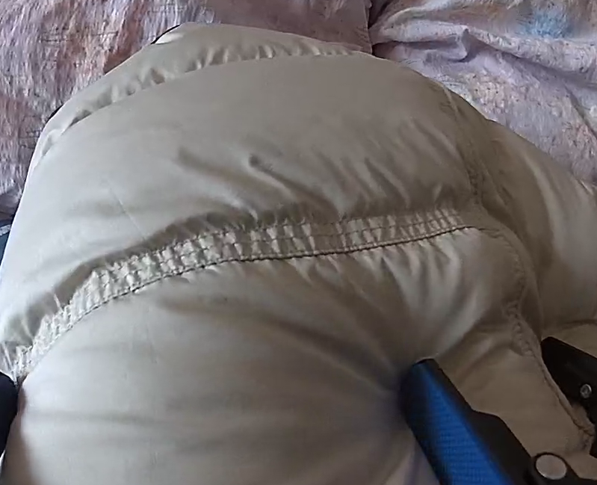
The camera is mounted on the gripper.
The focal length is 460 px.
1. Give me the range from the camera to the surface at [14, 135]. A rough figure will do.
21cm.
2. Give me the range from the camera to the surface at [228, 235]. A rough figure will do.
10cm.
3. Give me the range from the camera to the surface at [145, 258]. A rough figure will do.
10cm.
